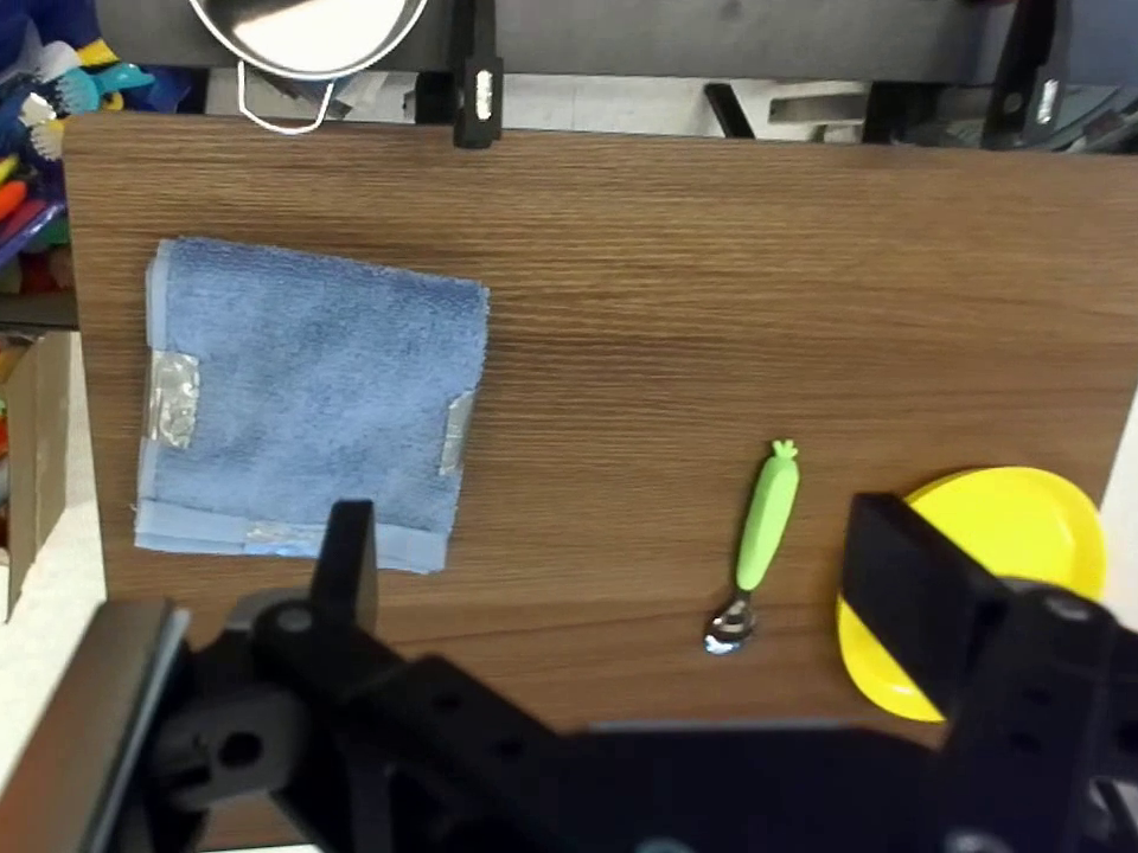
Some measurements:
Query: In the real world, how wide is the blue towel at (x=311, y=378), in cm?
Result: 15.9 centimetres
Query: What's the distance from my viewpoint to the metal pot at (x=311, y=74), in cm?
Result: 36.9 centimetres
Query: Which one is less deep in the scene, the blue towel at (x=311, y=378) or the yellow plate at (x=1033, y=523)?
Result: The blue towel
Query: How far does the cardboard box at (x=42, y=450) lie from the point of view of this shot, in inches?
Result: 38.3 inches
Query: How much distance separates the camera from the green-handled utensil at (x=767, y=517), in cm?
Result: 49.6 centimetres
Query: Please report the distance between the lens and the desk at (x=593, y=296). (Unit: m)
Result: 0.460 metres
